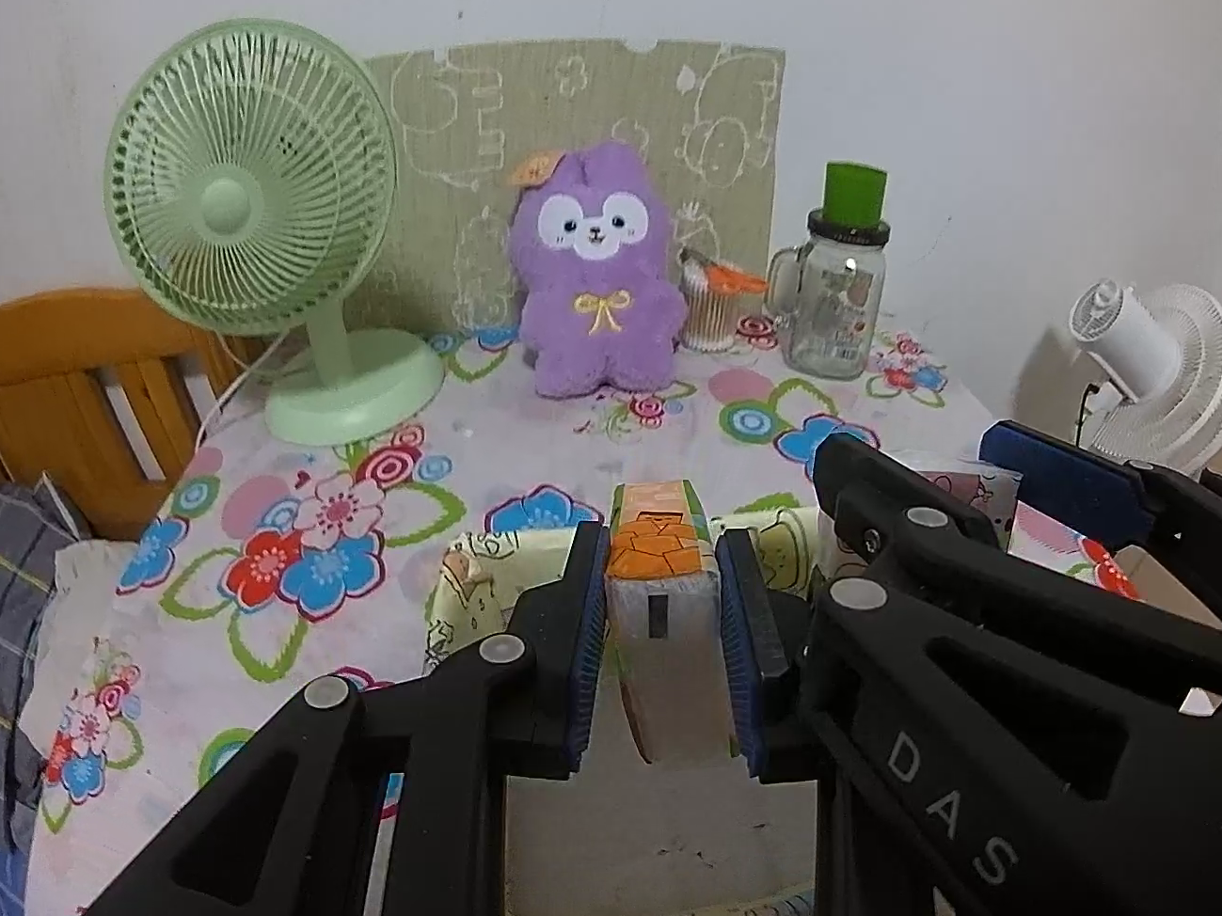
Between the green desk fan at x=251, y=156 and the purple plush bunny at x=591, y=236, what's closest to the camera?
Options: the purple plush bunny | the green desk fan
the green desk fan
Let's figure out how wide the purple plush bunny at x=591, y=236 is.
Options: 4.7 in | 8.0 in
4.7 in
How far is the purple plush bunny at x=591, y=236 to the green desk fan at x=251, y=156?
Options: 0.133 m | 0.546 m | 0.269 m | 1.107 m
0.269 m
